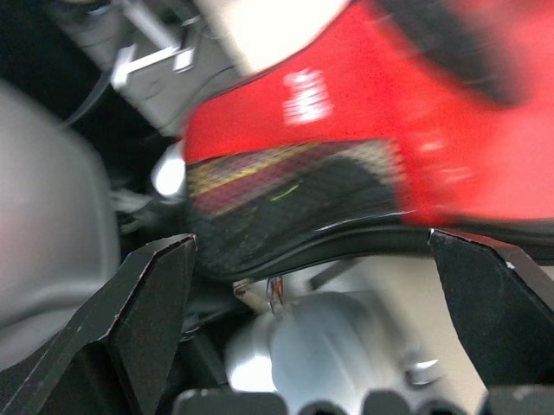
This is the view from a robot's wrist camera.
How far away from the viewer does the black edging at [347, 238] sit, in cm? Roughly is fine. About 15 cm.
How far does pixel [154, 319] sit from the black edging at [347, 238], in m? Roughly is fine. My estimate is 0.10 m.
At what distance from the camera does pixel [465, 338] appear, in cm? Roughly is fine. Maybe 8 cm.
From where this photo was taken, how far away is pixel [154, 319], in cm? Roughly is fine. Maybe 7 cm.
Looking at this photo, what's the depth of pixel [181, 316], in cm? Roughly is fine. Its depth is about 9 cm.
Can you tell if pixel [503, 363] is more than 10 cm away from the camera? no
